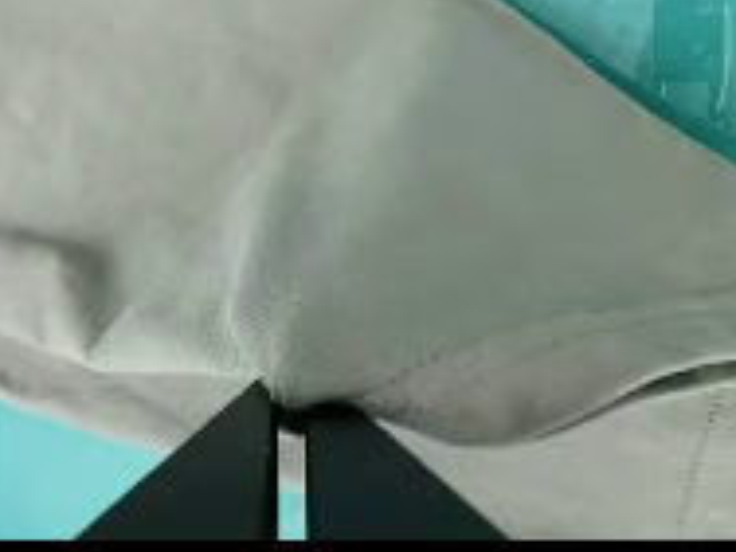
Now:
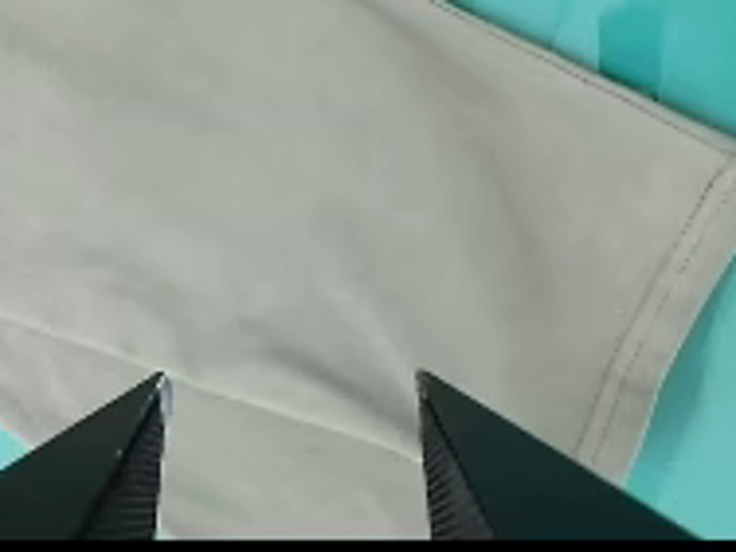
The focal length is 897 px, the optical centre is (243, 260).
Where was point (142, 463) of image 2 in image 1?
on the gripper
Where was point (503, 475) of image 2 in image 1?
on the gripper
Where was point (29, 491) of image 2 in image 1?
on the gripper
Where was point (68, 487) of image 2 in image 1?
on the gripper
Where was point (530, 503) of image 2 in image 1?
on the gripper
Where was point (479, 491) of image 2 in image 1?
on the gripper
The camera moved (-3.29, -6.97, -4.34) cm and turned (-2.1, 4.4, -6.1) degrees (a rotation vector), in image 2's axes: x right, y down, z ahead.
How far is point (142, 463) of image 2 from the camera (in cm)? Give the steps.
Same point in image 1: it moves with the camera, so can't triangulate
Depth by eye ≈ 14.9 cm
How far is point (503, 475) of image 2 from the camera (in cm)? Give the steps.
Same point in image 1: it moves with the camera, so can't triangulate
Depth by eye ≈ 12.0 cm
